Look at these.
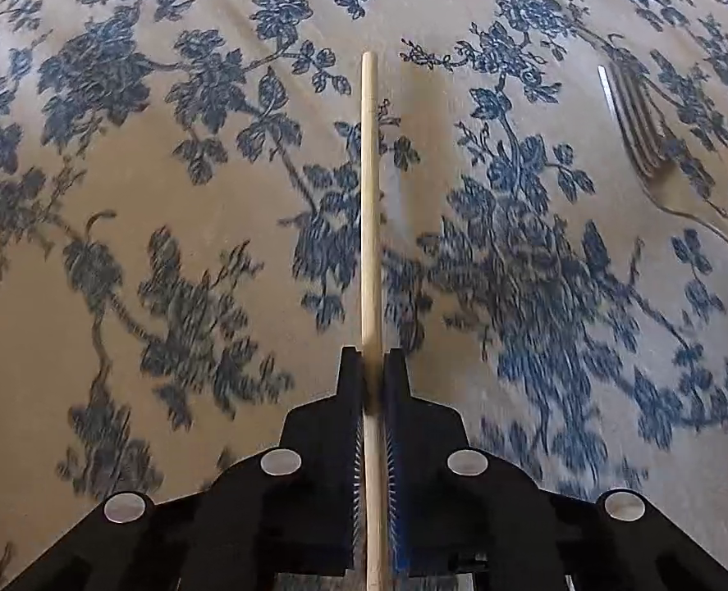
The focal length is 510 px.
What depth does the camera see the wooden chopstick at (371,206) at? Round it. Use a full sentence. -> From the lens, the wooden chopstick at (371,206) is about 15 centimetres away.
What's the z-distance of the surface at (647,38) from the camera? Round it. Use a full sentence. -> In this image, the depth of the surface at (647,38) is roughly 20 centimetres.
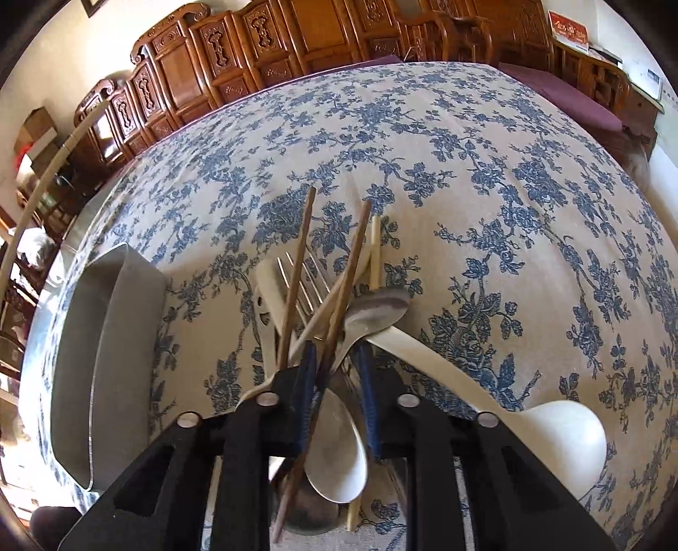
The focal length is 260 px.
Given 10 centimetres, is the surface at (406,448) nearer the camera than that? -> yep
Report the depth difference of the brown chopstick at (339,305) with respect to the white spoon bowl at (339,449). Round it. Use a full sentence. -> The depth of the brown chopstick at (339,305) exceeds that of the white spoon bowl at (339,449) by 4 centimetres.
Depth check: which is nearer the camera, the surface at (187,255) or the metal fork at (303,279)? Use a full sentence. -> Between the surface at (187,255) and the metal fork at (303,279), the one closer to the camera is the metal fork at (303,279).
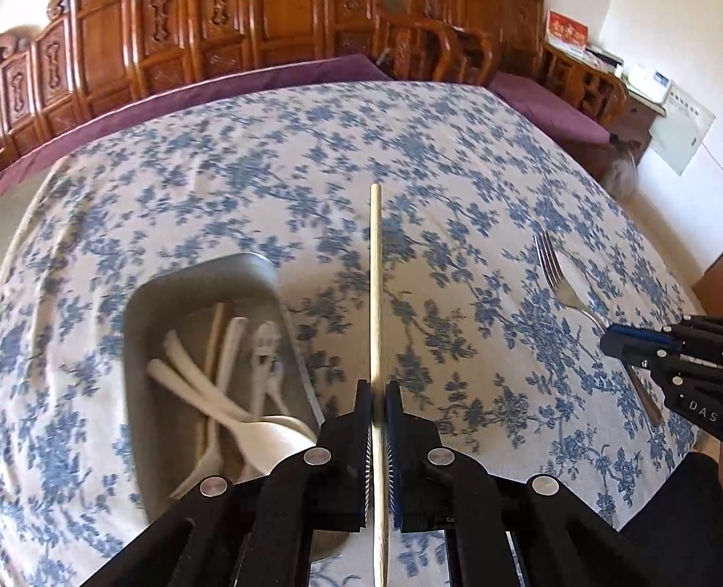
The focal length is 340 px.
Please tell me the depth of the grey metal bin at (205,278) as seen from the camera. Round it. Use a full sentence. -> The picture puts the grey metal bin at (205,278) at a depth of 24 centimetres.
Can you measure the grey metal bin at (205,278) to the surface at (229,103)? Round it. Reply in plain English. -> Straight-line distance, the grey metal bin at (205,278) to the surface at (229,103): 47 centimetres.
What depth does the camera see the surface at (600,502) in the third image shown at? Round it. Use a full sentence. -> From where the picture was taken, the surface at (600,502) in the third image shown is about 18 centimetres away.
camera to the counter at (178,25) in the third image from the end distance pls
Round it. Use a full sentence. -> The depth of the counter at (178,25) in the third image from the end is 17 centimetres.
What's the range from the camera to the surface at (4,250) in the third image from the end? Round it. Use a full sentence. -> The camera sees the surface at (4,250) in the third image from the end at a depth of 14 centimetres.
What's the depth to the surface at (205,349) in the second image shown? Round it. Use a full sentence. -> The surface at (205,349) in the second image shown sits 16 centimetres from the camera.
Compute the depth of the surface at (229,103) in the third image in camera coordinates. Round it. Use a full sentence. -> The depth at the surface at (229,103) in the third image is 53 centimetres.
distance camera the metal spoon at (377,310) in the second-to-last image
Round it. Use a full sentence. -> The metal spoon at (377,310) in the second-to-last image is at a depth of 13 centimetres.
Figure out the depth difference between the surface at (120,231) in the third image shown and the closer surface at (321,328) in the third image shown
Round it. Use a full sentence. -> Along the optical axis, the surface at (120,231) in the third image shown is offset behind the surface at (321,328) in the third image shown by 5 centimetres.
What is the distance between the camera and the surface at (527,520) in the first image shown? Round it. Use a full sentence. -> The surface at (527,520) in the first image shown appears at a camera distance of 7 centimetres.
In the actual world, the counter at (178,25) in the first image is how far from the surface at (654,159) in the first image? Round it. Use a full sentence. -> The straight-line distance between the counter at (178,25) in the first image and the surface at (654,159) in the first image is 20 centimetres.
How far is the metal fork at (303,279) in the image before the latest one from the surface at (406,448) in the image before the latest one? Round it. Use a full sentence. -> The segment joining the metal fork at (303,279) in the image before the latest one and the surface at (406,448) in the image before the latest one has a length of 13 centimetres.
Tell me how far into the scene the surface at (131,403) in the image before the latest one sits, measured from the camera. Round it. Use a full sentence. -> The range from the camera to the surface at (131,403) in the image before the latest one is 13 centimetres.
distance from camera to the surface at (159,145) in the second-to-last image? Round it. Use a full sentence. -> The depth at the surface at (159,145) in the second-to-last image is 51 centimetres.
